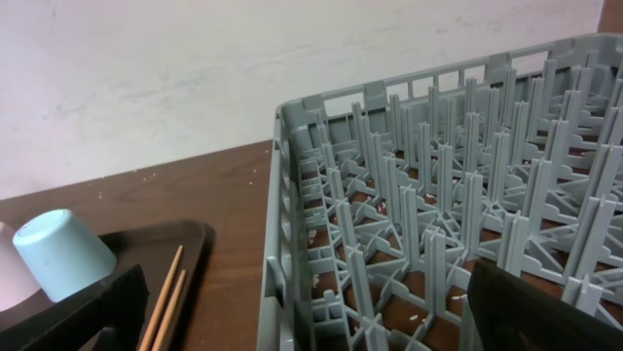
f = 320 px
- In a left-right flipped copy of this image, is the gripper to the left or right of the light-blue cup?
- left
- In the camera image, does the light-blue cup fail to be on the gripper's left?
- no
